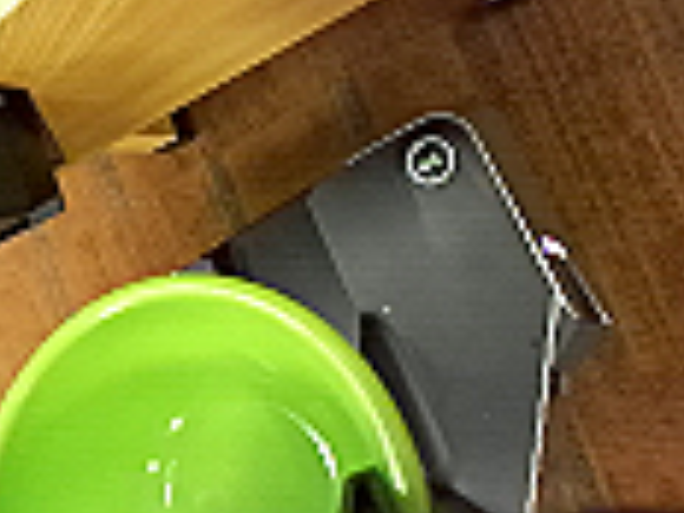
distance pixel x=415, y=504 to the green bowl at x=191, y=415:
0.093 metres
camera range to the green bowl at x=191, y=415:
0.181 metres
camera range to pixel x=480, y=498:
0.617 metres
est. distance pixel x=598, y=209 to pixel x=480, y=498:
0.451 metres
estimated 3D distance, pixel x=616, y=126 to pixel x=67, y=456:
0.817 metres
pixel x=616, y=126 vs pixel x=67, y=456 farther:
pixel x=616, y=126
